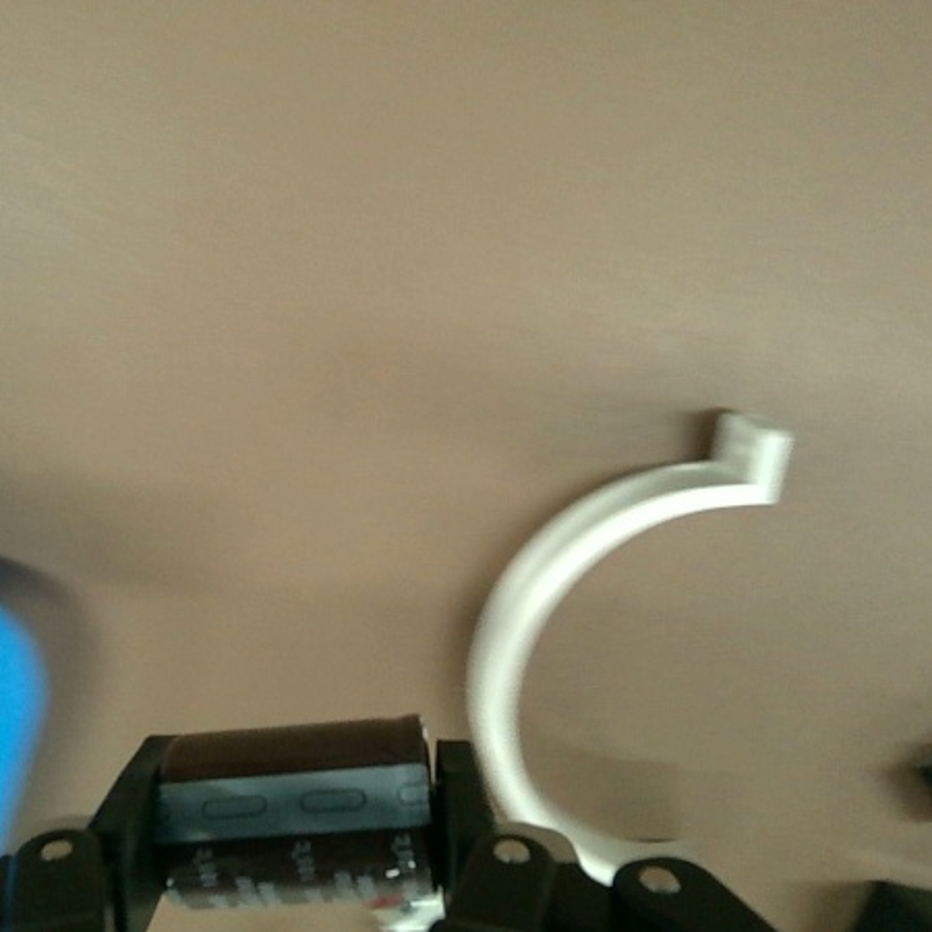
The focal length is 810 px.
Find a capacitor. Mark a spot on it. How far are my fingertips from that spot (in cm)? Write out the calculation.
Where the fingertips would meet: at (306, 809), depth ~ 16.4 cm
Capacitor: at (301, 812), depth ~ 13.3 cm
Ahead = object depth - fingertip depth = 13.3 - 16.4 = -3.1 cm
Right of the fingertips ~ 0.1 cm
Down from the fingertips ~ -1.1 cm
Distance = sqrt(ahead**2 + right**2 + down**2) = sqrt((-3.1)**2 + 0.1**2 + (-1.1)**2) = 3.3 cm
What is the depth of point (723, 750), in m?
0.313
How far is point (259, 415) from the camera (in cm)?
26.9
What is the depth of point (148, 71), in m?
0.241
